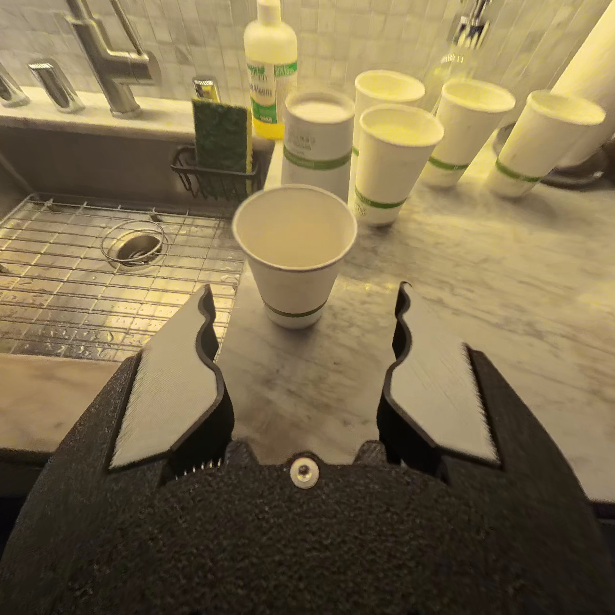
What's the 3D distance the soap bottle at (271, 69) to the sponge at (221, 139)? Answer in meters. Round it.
0.13 meters
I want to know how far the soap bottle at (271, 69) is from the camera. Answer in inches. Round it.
15 inches
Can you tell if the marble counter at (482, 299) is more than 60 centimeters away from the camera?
no
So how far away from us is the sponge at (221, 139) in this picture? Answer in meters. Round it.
0.45 meters
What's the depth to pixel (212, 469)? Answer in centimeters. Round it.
5 centimeters
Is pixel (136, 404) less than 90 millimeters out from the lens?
yes
